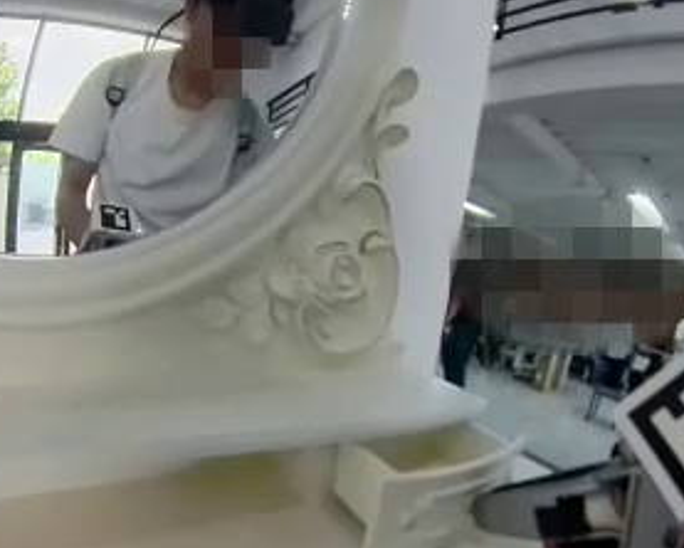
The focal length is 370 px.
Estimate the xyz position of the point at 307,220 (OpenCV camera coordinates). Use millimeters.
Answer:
(-31, -49, 350)

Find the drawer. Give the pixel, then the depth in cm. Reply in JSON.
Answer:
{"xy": [421, 487], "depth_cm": 21.5}

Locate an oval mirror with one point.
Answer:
(100, 13)

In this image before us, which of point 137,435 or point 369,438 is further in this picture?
point 369,438

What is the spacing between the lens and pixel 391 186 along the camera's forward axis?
16.74 inches

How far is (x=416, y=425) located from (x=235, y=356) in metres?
0.171

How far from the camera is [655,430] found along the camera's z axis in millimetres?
125

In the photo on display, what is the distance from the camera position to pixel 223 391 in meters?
0.298

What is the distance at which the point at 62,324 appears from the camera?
24.3cm

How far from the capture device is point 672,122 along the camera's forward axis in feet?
7.300

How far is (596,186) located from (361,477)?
462.5 centimetres

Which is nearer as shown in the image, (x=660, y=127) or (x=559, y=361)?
(x=660, y=127)

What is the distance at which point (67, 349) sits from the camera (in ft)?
0.813

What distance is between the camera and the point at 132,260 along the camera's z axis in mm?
266

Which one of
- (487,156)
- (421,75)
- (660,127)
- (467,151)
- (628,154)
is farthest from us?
(487,156)

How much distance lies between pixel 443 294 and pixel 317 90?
0.307m

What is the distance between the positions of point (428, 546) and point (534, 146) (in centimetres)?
370.4

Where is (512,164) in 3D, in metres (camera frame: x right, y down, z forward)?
(1.721, -1.210, 3.769)

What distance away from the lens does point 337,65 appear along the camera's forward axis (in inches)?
13.90
